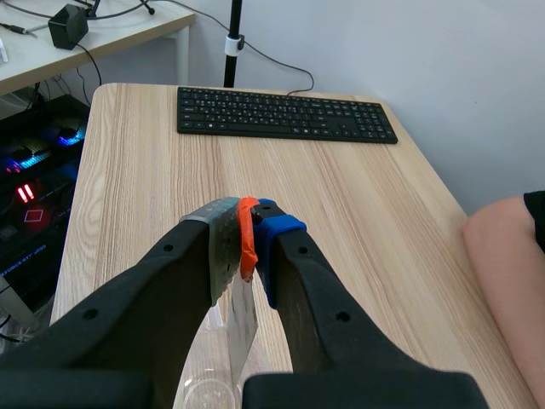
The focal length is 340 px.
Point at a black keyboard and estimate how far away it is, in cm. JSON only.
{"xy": [224, 112], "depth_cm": 58.7}
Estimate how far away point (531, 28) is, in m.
0.537
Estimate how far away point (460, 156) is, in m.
0.720
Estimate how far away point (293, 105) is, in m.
0.645
